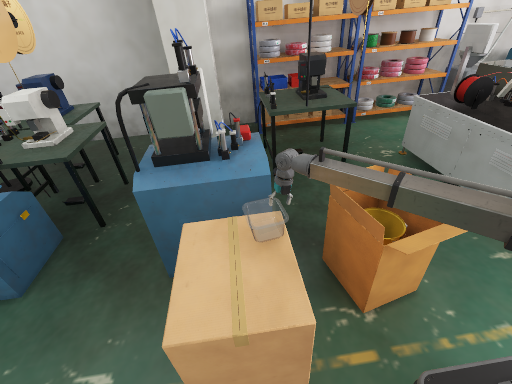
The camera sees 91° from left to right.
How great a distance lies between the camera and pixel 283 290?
833 millimetres

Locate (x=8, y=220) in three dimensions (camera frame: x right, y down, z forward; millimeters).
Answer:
(-1791, 206, 1834)

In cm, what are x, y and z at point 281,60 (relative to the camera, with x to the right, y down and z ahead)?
(35.1, -181.1, 349.1)

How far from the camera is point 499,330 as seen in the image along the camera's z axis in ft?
4.72

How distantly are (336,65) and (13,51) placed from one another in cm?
397.2

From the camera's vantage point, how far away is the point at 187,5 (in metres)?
3.00

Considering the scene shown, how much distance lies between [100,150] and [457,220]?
14.791ft

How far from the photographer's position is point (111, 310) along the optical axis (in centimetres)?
171.8

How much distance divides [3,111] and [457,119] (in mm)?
3864

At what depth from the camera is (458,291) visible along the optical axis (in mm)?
1646

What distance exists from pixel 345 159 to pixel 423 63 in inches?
91.79

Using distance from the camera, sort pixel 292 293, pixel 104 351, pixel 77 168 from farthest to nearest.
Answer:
pixel 77 168 → pixel 104 351 → pixel 292 293

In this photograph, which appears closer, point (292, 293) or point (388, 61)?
point (292, 293)

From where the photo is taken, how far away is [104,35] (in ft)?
11.61

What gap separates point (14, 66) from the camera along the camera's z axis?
3617 millimetres

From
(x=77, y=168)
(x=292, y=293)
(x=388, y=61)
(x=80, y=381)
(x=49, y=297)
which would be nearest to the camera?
(x=292, y=293)

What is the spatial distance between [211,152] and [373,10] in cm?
331.8

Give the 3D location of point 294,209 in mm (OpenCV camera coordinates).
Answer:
(372, 169, 2446)

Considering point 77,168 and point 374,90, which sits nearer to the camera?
point 77,168

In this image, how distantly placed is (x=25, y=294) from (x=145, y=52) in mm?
3350

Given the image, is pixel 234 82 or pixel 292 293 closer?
pixel 292 293

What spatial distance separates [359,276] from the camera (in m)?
1.51

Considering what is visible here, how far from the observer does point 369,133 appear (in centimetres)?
374.9
